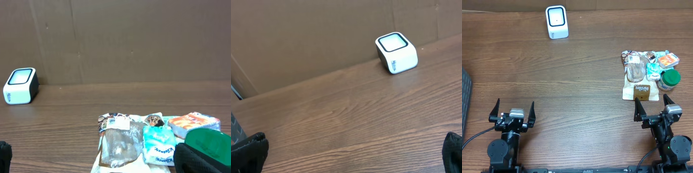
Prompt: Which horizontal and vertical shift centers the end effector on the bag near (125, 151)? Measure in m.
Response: 0.050 to the right; 0.144 down

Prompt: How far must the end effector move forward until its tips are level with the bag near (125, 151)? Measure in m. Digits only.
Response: 0.144

